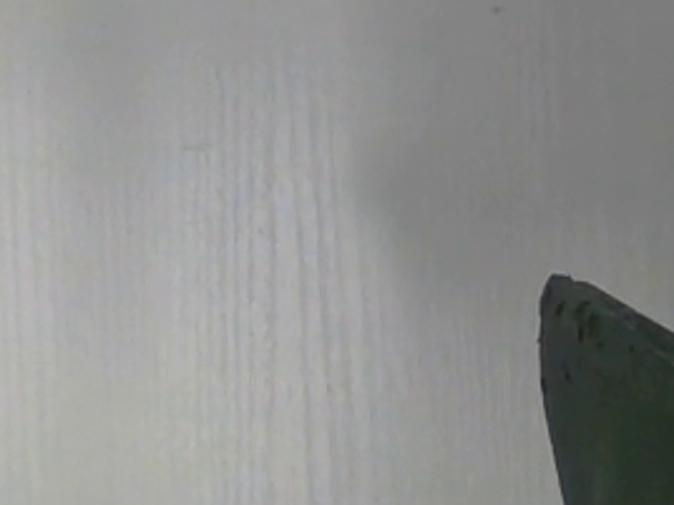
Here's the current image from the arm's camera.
how far away is the point at (182, 111) from the camera in this shot
Report lengths in mm. Answer in JSON.
Answer: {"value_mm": 245}
Give me the direct distance from the point at (335, 370) to the point at (182, 111). Report lengths in mm. Answer in JSON.
Answer: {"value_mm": 68}
Between the point at (667, 433) and the point at (335, 370), what's closest to the camera? Answer in JSON.
Answer: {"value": "point at (667, 433)"}
How far apart are the point at (16, 46) and the point at (199, 149) in real space, point to point, in mm? Answer in JSON.
Answer: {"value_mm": 54}
